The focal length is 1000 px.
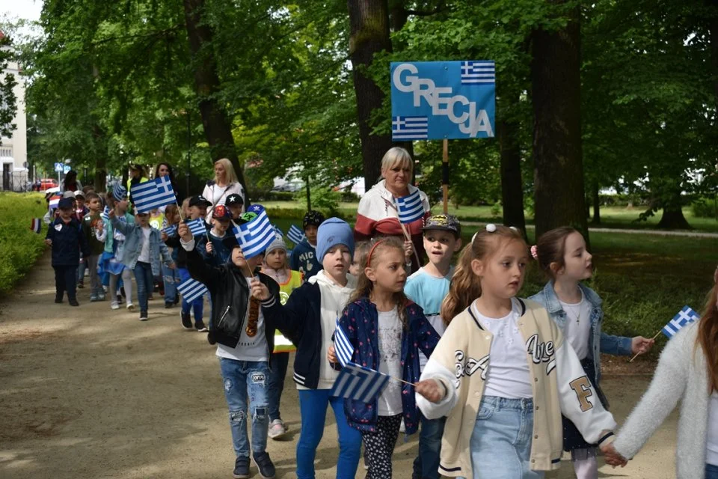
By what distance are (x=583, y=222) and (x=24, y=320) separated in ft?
27.1

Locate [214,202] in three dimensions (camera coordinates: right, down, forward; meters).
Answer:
(-1.67, -0.43, 11.46)

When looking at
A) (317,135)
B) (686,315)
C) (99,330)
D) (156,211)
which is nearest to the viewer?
(686,315)

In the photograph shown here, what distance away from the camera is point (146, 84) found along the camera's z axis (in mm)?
27344

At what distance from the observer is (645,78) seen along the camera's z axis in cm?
1603

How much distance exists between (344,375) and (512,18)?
9.88m

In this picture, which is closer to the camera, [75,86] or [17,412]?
[17,412]

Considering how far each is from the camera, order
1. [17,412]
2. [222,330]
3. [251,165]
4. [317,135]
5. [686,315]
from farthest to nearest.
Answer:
[251,165] > [317,135] > [17,412] > [222,330] > [686,315]

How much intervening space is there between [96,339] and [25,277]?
28.2 feet

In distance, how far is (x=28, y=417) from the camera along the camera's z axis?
846 centimetres

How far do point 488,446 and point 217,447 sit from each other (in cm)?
356

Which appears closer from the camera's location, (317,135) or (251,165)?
(317,135)

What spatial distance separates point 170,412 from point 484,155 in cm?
1681

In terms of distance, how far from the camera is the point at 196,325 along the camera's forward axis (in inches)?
513

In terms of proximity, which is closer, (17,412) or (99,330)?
(17,412)

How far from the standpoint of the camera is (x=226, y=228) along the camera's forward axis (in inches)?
349

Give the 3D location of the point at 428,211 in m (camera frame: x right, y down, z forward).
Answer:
(0.57, -0.23, 8.21)

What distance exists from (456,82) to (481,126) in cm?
50

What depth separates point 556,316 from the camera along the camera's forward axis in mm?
5477

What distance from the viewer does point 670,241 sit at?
28.5m

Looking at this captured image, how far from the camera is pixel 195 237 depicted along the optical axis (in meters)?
8.39

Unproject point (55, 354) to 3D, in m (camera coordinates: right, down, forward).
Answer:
(-3.49, 1.32, 11.44)

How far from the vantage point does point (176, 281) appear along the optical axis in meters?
15.2
